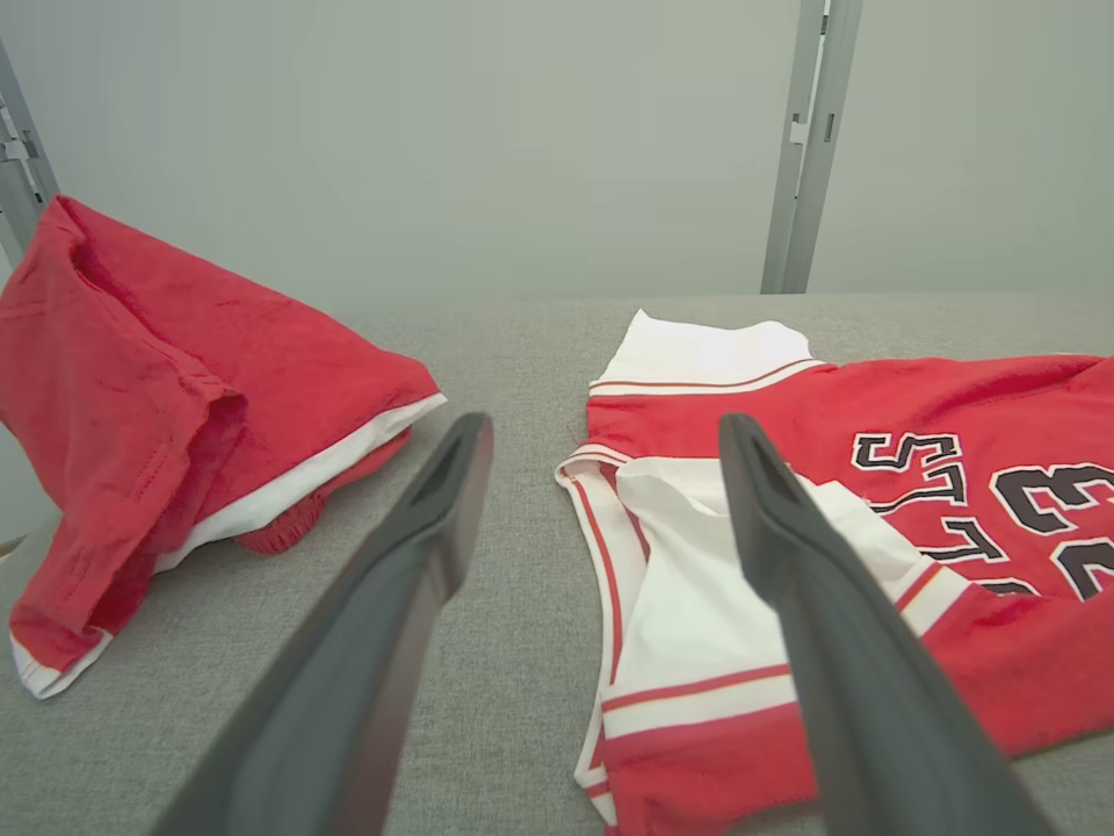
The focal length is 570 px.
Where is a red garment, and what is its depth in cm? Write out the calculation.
Location: (197, 404)
Edges: (45, 695), (253, 283)
Span in pixels = √((253 - 45)² + (695 - 283)²) = 462 px
Physical span ≈ 19.4 cm
Depth = focal length · physical span / span in pixels = 570 · 19.4 / 462 = 23.9 cm
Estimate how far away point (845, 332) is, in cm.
45.2
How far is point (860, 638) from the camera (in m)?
0.064
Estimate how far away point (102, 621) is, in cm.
23.0
